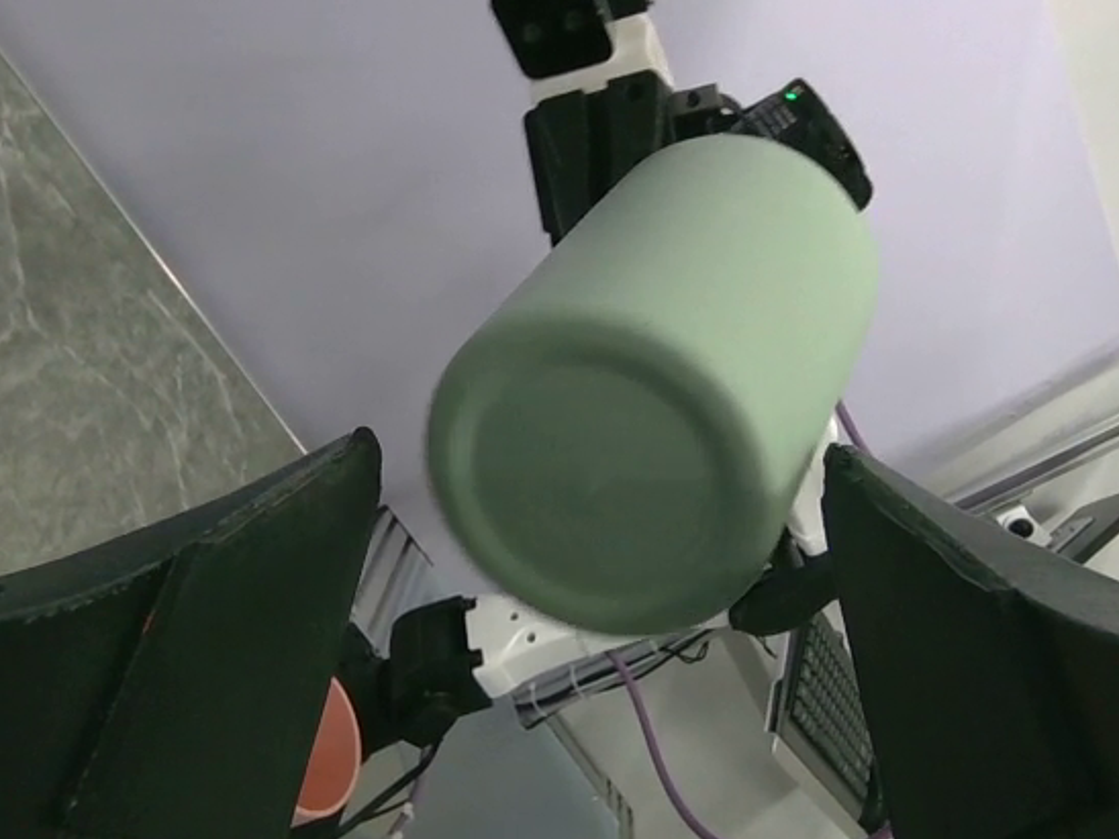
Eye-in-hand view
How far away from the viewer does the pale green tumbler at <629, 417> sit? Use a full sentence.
From where the picture was taken, the pale green tumbler at <629, 417> is about 12.2 cm away.
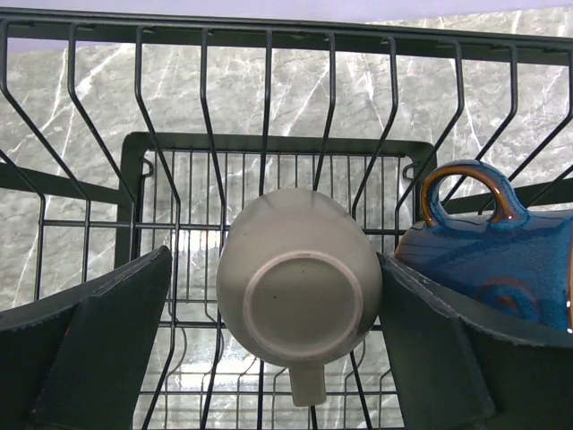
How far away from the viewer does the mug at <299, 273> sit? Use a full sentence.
From where the picture was taken, the mug at <299, 273> is about 10.9 cm away.
